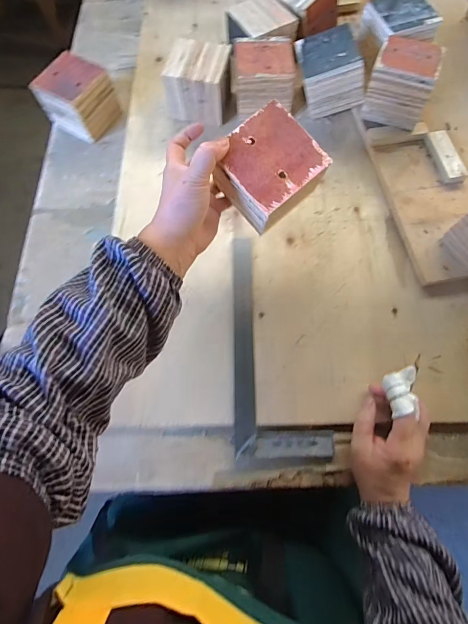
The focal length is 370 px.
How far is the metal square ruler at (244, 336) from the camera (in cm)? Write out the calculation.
Opposite edges: (249, 239), (252, 460)
True span ~ 30.1 cm
Span in the image = sqrt((252 - 249)**2 + (460 - 239)**2) = 221 px
Distance = focal length * true span / span in the image = 370 * 30.1 / 221 = 50.4 cm
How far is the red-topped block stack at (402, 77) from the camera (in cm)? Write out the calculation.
Opposite edges: (415, 38), (390, 126)
True span ~ 14.5 cm
Span in the image = sqrt((415 - 390)**2 + (126 - 38)**2) = 91 px
Distance = focal length * true span / span in the image = 370 * 14.5 / 91 = 59.0 cm
